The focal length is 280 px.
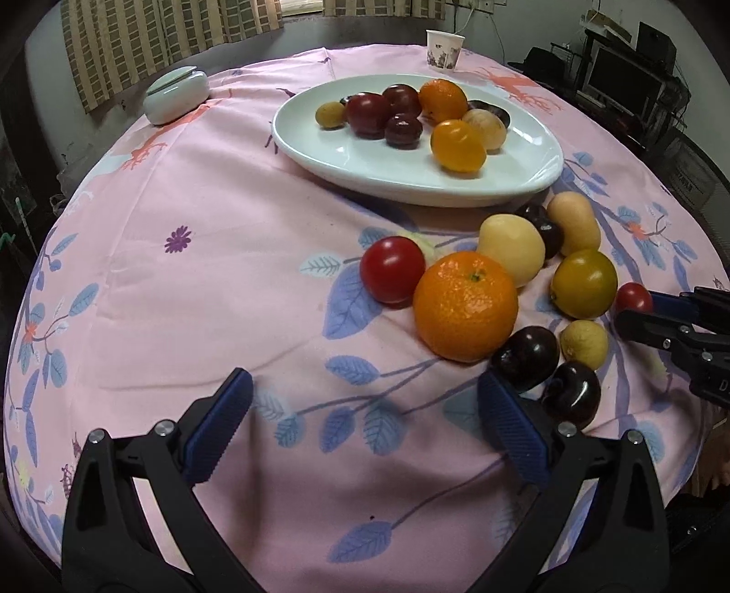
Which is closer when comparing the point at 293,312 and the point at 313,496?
the point at 313,496

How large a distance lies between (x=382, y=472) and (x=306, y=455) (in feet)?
0.10

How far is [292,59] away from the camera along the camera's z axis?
0.46 meters

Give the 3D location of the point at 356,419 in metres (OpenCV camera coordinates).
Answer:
(-0.004, 0.054, 0.108)

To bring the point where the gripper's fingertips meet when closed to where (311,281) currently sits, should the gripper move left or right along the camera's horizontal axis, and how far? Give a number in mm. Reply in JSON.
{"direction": "left", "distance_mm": 28}

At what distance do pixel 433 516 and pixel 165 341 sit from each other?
16.0 centimetres

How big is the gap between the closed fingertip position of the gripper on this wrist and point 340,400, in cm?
2.4

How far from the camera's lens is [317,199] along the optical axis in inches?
6.89

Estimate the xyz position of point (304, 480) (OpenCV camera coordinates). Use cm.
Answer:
(-2.5, 7.8, 9.4)

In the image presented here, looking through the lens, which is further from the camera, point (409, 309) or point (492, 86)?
point (492, 86)

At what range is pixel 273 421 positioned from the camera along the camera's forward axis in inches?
4.28

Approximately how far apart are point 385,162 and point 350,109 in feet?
0.20

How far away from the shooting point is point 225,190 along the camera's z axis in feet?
0.65

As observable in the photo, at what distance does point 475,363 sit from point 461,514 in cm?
6.8

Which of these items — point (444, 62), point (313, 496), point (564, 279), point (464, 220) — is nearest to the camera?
point (313, 496)

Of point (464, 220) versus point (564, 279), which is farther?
point (464, 220)

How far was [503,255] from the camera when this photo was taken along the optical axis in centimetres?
11.9

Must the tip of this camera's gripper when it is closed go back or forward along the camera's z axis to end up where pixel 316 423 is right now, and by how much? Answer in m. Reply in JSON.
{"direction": "back", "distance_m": 0.022}

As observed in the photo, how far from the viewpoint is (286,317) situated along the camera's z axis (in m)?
0.14

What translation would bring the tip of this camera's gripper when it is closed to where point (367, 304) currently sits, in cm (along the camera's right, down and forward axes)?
(0.1, -2.8, 0.6)

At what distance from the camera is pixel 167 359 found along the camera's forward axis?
4.84 inches

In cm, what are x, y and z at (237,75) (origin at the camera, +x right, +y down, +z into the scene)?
(-29.5, -49.6, 45.7)

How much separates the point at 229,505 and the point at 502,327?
0.14 meters

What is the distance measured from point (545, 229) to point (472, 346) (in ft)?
0.29

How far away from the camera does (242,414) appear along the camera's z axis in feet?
0.32

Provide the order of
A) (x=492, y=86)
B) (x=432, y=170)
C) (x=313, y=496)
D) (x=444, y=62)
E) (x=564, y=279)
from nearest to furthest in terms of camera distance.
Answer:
(x=313, y=496)
(x=564, y=279)
(x=432, y=170)
(x=492, y=86)
(x=444, y=62)

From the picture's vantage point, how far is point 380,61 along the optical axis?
0.42 meters
